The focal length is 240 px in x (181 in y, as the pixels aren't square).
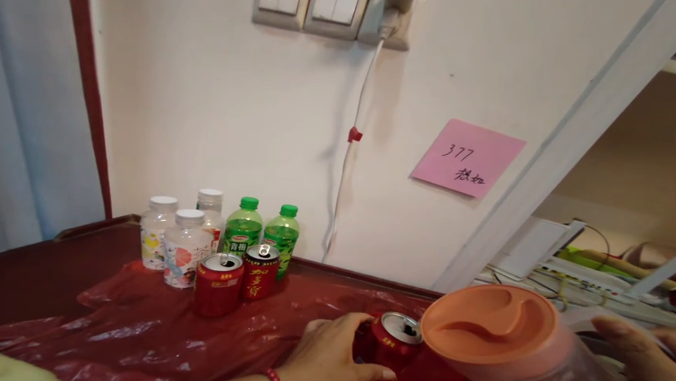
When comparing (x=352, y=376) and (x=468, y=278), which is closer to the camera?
(x=352, y=376)

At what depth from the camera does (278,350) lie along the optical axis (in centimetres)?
27.8

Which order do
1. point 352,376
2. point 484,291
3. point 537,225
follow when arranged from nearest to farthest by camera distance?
point 352,376 < point 484,291 < point 537,225

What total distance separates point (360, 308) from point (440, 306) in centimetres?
21.4

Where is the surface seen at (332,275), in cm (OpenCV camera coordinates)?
(-1.3, 25.6, 51.8)

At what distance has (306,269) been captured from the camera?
529 mm

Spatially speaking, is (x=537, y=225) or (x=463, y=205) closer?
(x=463, y=205)

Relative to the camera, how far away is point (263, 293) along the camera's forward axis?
0.38m

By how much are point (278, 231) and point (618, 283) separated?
2.937 feet

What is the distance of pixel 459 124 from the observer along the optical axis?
0.47 m

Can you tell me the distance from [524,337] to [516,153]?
15.79 inches

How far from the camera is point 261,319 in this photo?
33.1 cm

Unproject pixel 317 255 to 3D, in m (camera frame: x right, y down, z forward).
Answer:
(-0.052, 0.209, 0.554)

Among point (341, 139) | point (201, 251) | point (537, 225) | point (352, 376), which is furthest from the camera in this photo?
point (537, 225)

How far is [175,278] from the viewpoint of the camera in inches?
13.73

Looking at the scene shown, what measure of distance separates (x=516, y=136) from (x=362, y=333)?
19.09 inches

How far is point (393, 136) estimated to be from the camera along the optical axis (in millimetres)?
478

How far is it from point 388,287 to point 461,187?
31.5cm

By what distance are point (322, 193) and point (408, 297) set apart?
34.9 cm

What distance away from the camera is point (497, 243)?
51.7 cm

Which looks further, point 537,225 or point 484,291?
point 537,225

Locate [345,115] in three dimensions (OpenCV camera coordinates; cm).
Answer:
(1.0, -17.2, 48.0)

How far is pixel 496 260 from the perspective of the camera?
23.09 inches
